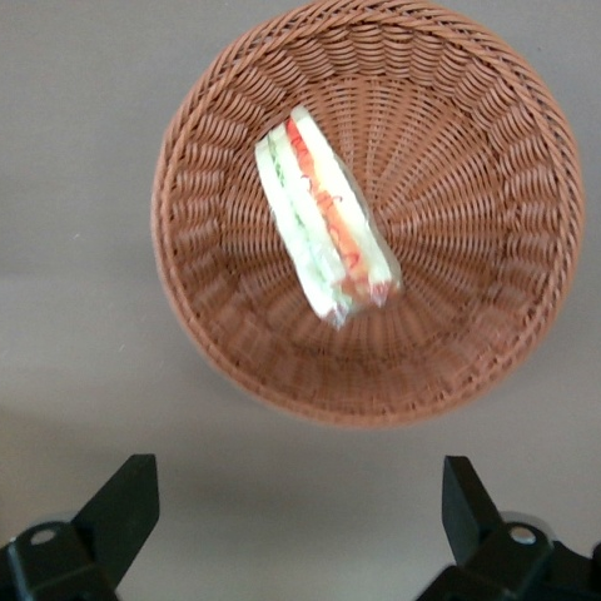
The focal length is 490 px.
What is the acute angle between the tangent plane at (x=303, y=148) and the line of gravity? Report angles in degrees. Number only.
44
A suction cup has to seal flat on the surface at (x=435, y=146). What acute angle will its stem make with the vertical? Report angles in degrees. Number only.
3
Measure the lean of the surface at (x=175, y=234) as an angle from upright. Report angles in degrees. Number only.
25
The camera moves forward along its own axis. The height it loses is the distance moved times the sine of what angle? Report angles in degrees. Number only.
73
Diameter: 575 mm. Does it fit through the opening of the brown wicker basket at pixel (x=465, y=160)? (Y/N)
N
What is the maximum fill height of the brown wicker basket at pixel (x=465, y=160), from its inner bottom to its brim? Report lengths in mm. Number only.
45
